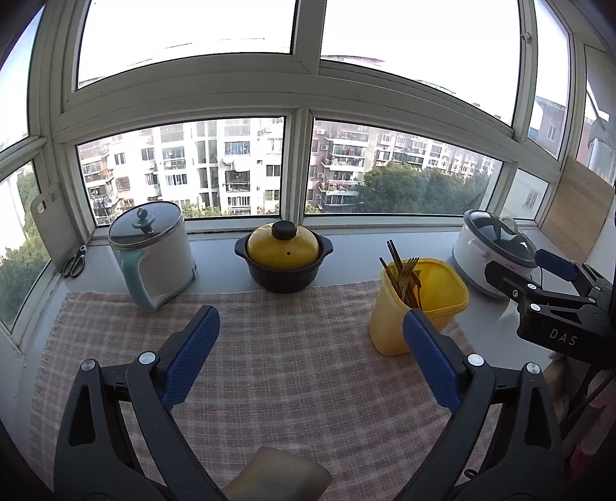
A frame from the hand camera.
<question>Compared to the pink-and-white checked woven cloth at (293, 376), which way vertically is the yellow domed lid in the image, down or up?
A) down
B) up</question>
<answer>B</answer>
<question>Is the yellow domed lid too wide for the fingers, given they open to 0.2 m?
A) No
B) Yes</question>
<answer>A</answer>
